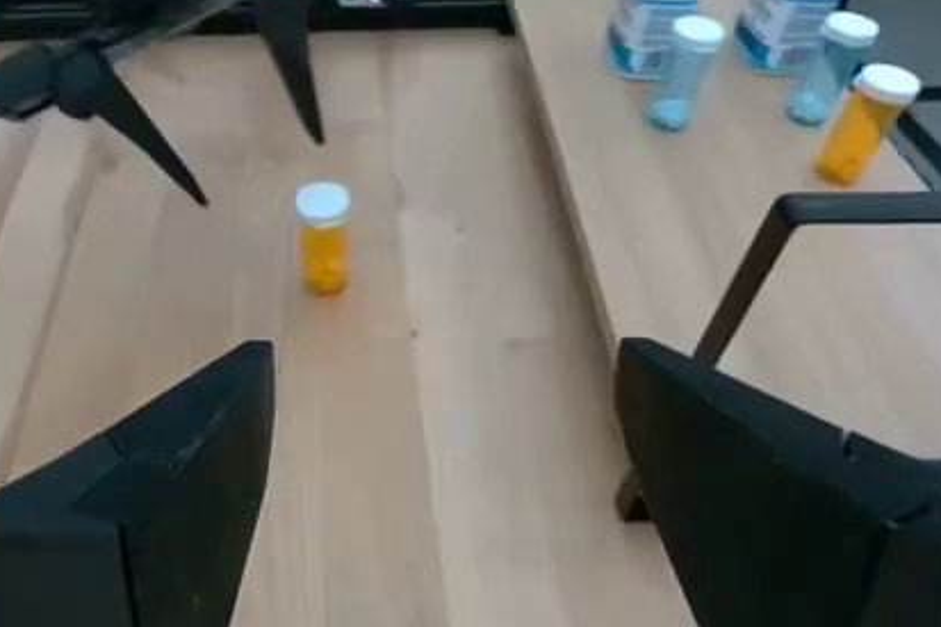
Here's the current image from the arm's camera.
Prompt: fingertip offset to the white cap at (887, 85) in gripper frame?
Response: 9.4 inches right / 0.1 inches up / 10.4 inches forward

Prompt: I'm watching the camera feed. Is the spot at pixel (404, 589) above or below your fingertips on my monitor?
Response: below

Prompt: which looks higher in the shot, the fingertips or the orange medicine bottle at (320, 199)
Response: the orange medicine bottle at (320, 199)

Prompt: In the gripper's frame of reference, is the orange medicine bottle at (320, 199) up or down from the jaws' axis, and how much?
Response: 2.1 inches down

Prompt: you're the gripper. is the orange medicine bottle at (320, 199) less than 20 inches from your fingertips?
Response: yes

